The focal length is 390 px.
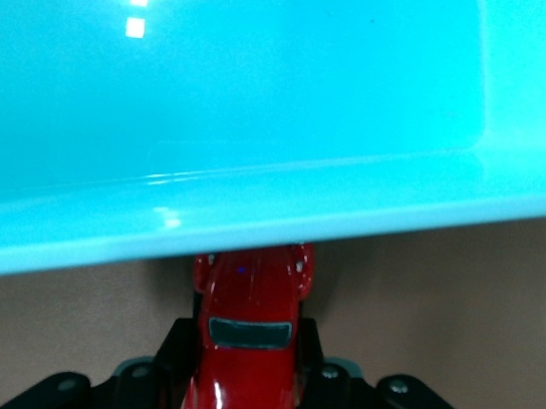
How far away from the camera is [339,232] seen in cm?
10.4

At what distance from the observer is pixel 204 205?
0.139m

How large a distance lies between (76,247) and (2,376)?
0.133m

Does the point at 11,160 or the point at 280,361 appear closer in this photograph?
the point at 280,361

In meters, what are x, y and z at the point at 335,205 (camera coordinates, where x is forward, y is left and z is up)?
(0.122, -0.020, 0.000)

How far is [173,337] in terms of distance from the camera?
0.463ft

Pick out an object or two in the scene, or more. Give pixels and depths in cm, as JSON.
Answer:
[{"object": "toy", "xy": [249, 359], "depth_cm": 13.6}]

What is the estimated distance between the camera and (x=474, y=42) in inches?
7.01

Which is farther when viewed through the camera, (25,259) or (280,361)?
(280,361)

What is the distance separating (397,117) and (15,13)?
171mm

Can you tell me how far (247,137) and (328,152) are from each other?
0.123 ft

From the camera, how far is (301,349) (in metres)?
0.135

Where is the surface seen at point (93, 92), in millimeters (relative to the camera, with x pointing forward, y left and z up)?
(165, 77, 48)

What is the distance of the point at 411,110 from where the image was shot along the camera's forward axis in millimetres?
179

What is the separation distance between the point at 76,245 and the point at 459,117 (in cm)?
16.9

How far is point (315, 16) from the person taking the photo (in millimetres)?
171

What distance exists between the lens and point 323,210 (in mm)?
114

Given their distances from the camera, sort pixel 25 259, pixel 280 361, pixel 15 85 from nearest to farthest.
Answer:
1. pixel 25 259
2. pixel 280 361
3. pixel 15 85
